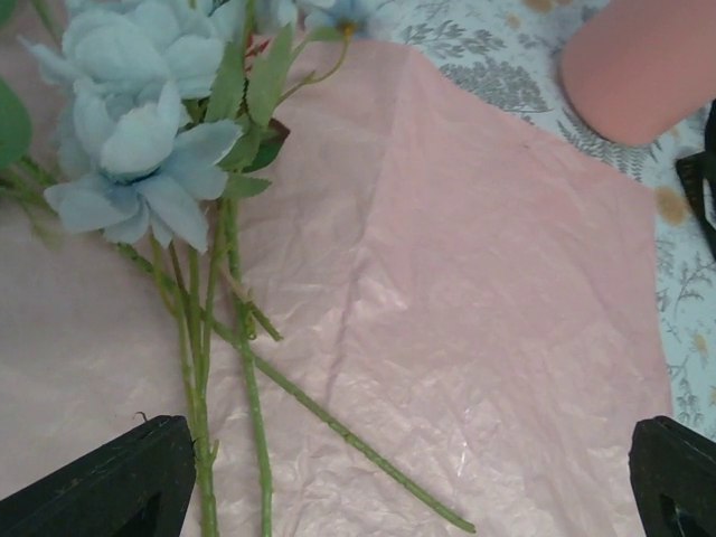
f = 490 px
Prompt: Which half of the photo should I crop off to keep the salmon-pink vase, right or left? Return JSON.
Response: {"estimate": "left"}

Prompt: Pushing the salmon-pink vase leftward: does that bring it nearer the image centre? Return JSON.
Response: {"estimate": "yes"}

